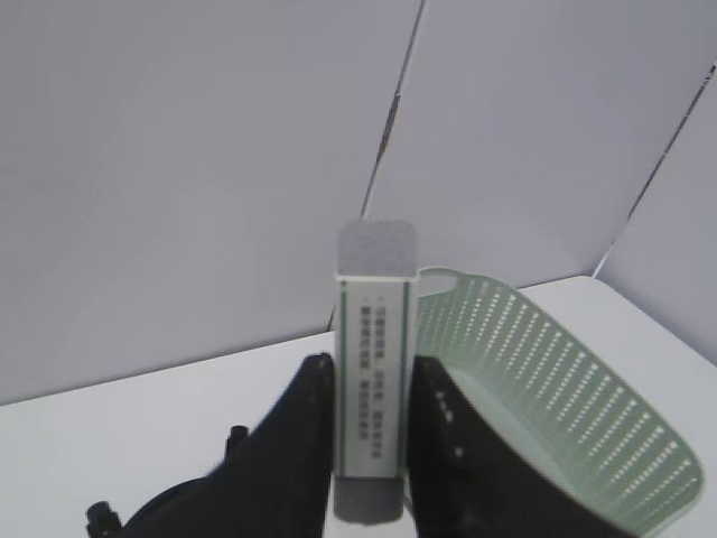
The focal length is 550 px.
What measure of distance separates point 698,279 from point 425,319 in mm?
342

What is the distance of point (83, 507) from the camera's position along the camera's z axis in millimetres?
305

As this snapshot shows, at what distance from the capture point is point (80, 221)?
30.4 centimetres

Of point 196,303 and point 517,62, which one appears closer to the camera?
point 196,303

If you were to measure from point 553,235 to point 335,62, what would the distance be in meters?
0.36

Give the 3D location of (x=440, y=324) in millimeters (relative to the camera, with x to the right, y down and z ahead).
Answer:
(68, 62, 455)

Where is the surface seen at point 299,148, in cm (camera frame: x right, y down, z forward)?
(-3.8, -6.5, 35.5)

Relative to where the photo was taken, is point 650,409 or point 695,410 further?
point 695,410

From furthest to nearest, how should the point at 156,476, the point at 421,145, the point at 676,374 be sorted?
the point at 676,374 → the point at 421,145 → the point at 156,476

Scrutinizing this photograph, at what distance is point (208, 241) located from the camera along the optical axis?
0.36 metres

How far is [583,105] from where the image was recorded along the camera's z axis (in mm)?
489

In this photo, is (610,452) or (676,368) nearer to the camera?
(610,452)

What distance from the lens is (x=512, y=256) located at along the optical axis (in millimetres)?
577

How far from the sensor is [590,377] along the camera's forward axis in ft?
1.30

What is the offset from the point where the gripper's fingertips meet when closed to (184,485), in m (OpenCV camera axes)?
(-0.075, 0.063, 0.111)

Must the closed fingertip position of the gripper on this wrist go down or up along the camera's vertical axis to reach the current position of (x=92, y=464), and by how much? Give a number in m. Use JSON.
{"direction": "down", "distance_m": 0.091}

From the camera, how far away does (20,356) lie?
13.02 inches

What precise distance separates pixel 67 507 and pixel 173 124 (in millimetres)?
216

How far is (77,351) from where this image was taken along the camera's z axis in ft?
1.15

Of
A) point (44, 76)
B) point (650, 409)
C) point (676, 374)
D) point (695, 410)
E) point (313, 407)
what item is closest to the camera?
point (313, 407)

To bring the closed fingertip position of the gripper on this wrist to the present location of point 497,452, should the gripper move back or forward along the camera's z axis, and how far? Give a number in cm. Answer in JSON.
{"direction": "back", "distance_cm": 3.9}

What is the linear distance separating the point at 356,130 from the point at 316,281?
0.427 feet

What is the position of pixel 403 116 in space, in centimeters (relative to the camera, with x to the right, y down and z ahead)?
(3.2, -9.3, 38.5)

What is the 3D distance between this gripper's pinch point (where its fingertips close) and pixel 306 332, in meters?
0.35

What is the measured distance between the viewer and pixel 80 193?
295mm

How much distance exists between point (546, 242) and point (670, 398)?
18.8 cm

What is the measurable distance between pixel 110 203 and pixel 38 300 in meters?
0.07
